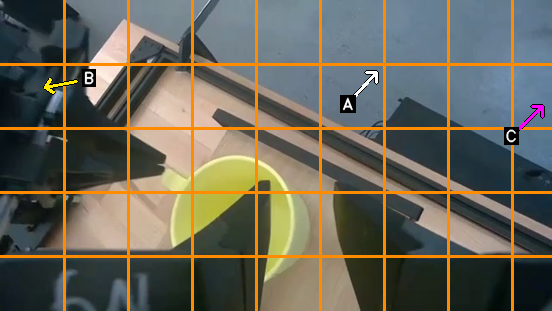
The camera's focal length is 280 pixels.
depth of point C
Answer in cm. 112.3 cm
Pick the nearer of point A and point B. point B
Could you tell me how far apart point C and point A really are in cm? 66.9 cm
